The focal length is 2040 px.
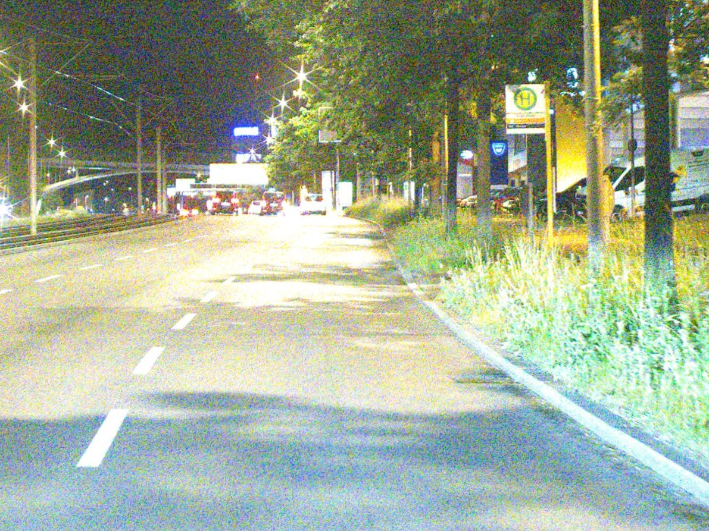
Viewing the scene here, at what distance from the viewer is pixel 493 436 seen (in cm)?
1332

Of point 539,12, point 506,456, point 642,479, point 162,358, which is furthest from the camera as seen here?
point 539,12

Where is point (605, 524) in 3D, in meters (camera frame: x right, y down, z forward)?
(1.21, 1.24, 9.89)

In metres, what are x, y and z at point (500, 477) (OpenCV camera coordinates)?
(0.81, 1.17, 11.36)

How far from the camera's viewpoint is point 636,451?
12498 millimetres

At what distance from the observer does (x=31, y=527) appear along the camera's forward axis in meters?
9.56

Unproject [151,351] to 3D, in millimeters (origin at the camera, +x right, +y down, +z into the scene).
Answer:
(-2023, 850, 20308)

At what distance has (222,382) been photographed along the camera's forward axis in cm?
1698

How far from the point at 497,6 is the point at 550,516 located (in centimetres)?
2899

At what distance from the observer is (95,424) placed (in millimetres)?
13732

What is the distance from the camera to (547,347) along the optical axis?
702 inches

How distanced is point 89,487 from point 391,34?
32.3 m

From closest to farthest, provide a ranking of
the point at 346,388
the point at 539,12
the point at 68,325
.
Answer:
the point at 346,388, the point at 68,325, the point at 539,12

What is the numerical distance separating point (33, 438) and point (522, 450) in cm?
317

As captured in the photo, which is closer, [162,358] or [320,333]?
[162,358]

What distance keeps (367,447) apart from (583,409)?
2267 millimetres

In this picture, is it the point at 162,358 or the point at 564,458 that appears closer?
the point at 564,458

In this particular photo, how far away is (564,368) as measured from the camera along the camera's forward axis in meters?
16.6

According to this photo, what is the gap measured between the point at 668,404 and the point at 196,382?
5.04 meters

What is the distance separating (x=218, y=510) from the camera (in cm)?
1009

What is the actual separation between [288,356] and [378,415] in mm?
5349

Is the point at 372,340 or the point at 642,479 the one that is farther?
the point at 372,340

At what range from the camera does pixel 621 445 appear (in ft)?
42.3
